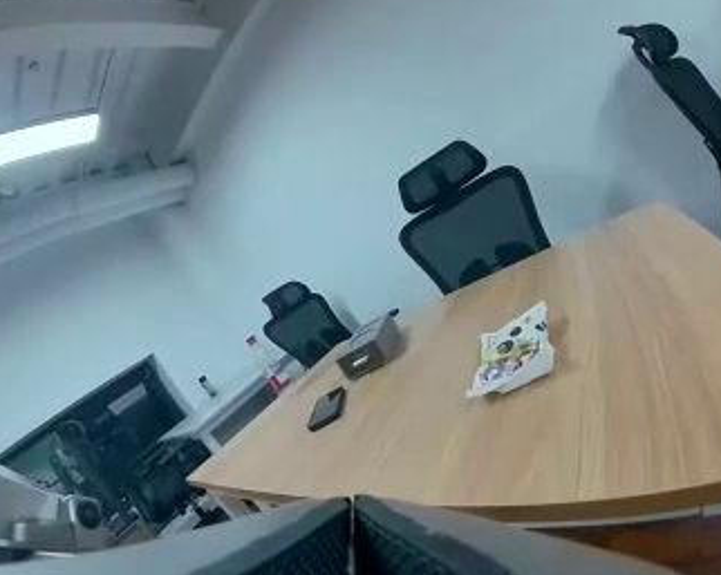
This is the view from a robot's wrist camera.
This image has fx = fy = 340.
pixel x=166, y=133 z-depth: 2.49 m
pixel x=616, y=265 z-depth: 0.51 m
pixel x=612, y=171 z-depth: 1.29 m
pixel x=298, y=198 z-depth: 2.21 m
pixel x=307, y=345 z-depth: 1.99 m
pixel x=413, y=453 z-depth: 0.37 m
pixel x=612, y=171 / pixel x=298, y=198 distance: 1.76 m
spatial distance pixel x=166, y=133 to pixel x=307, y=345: 2.13 m
